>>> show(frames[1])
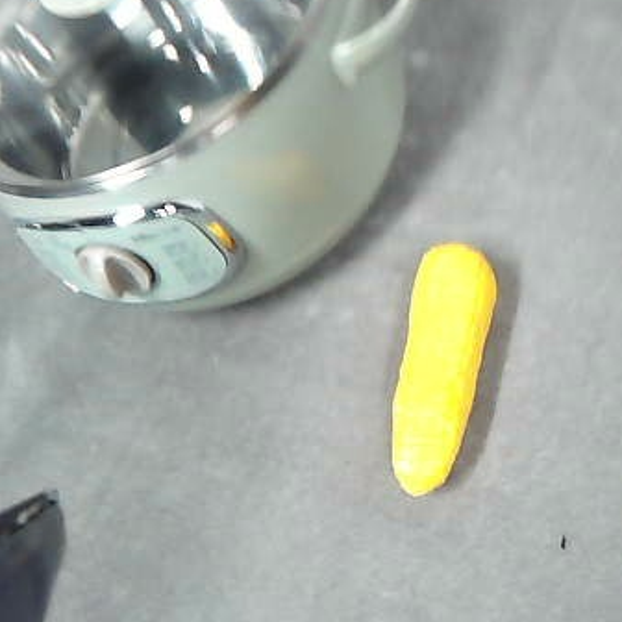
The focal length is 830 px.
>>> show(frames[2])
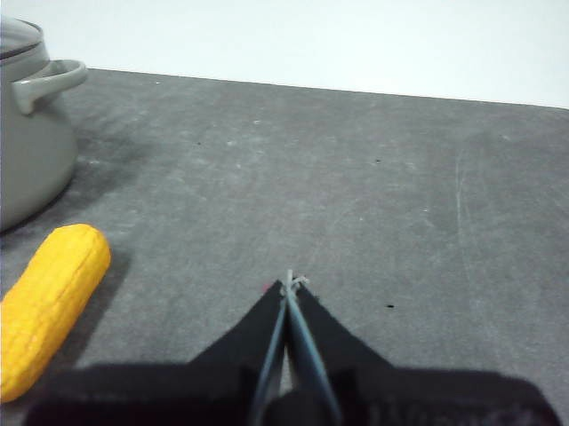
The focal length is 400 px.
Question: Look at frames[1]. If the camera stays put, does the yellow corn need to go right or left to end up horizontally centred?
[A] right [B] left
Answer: B

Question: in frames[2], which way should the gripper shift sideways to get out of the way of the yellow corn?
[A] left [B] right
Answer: B

